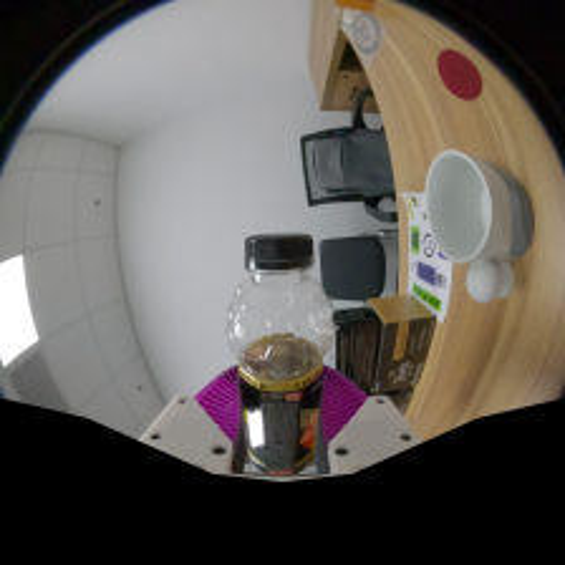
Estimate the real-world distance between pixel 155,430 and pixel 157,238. Going straight from pixel 155,430 to pixel 157,238 covers 1858 mm.
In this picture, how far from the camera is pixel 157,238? The camera is separated from pixel 157,238 by 1581 mm.
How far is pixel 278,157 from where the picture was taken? Pixel 278,157 is at a depth of 1394 mm.
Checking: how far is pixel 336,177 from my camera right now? In camera coordinates, pixel 336,177 has a depth of 929 mm.
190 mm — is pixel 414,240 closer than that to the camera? No
